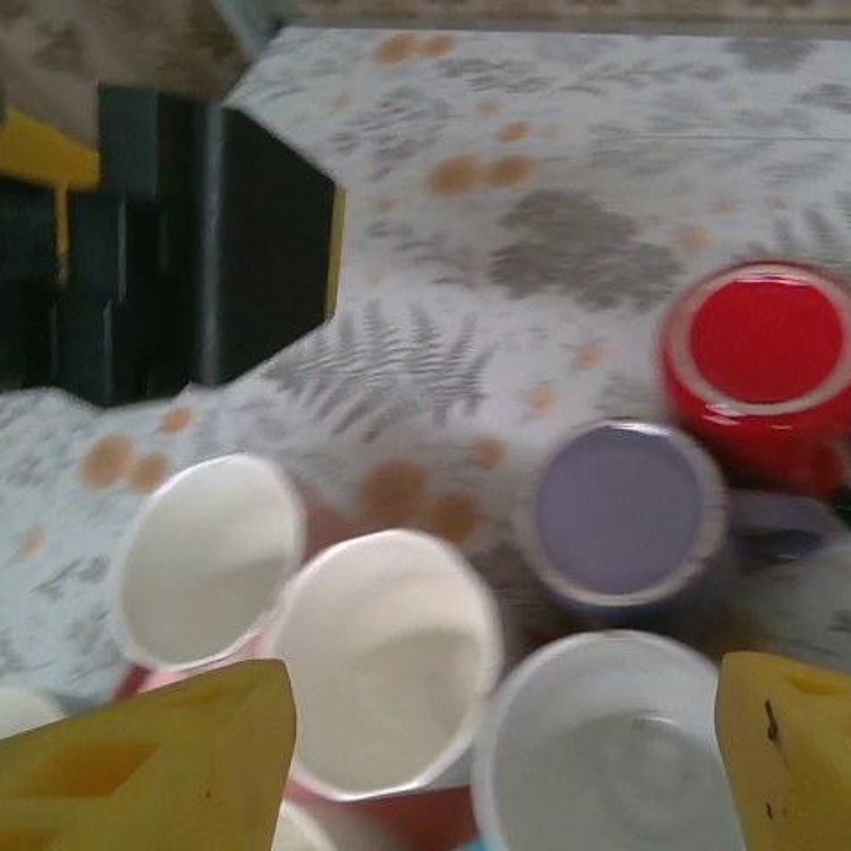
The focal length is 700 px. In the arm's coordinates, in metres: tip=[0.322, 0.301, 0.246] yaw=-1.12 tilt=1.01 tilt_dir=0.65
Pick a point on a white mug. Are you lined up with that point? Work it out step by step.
White mug: pixel (616, 754)
Where the gripper would land if lowered straight down: (663, 783)
Error right in the image ≈ -0.018 m
Error up in the image ≈ 0.011 m
Image right, in the arm's axes = (cos(yaw), sin(yaw)) = (cos(-1.12), sin(-1.12)) = (0.436, -0.900)
Image up, in the arm's axes = (-sin(yaw), cos(yaw)) = (0.900, 0.436)
Move = error right * image right + error up * image up = -0.018 * (0.436, -0.900) + 0.011 * (0.900, 0.436) = (0.002, 0.021) m
Target = tip + move = (0.322, 0.301) + (0.002, 0.021) = (0.324, 0.322) m
Length of the move = sqrt(0.002^2 + 0.021^2) = 0.021 m
Lined up (within 0.02 m)? 0.021 >= 0.02, so no
